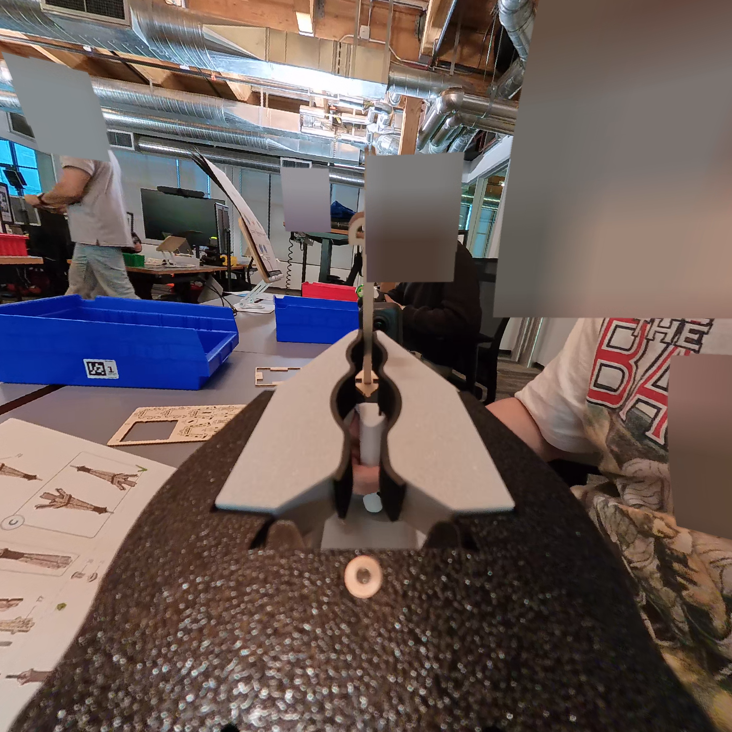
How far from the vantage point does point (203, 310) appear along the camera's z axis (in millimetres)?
628

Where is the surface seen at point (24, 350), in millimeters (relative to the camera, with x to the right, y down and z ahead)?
(-468, -22, 421)

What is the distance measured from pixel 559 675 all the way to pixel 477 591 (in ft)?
0.040

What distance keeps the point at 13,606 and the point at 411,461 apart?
0.769 ft

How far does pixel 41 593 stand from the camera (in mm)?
168

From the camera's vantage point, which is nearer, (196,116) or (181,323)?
(181,323)

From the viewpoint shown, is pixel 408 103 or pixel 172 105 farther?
pixel 172 105

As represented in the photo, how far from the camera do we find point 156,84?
4.791m

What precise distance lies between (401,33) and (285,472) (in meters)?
4.832

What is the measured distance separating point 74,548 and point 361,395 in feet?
0.694

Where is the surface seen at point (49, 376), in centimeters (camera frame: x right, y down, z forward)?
(-45.6, 1.5, 44.2)

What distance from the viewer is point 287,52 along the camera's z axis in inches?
111.30

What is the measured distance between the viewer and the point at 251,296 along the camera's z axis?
124.5 cm

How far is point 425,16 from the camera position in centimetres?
313.2

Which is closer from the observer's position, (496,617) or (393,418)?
(496,617)

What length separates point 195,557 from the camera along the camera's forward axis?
0.184ft

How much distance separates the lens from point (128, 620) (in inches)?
1.89
